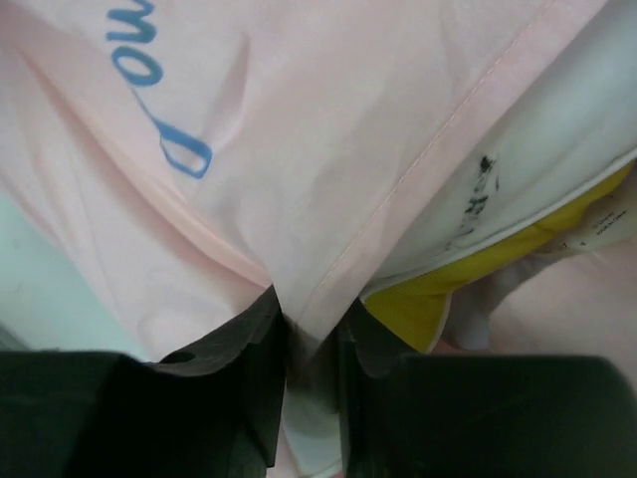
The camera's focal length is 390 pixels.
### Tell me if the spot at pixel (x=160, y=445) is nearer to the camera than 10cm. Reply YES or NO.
YES

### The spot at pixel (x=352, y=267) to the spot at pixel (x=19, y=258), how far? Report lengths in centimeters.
Roughly 35.8cm in a straight line.

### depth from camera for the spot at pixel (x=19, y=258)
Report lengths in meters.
Close to 0.337m.

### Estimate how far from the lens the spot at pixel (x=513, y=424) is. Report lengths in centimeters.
3.0cm from the camera.

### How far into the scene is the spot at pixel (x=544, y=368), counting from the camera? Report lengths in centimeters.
The depth is 3.3cm.

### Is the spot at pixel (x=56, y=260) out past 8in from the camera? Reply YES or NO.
YES

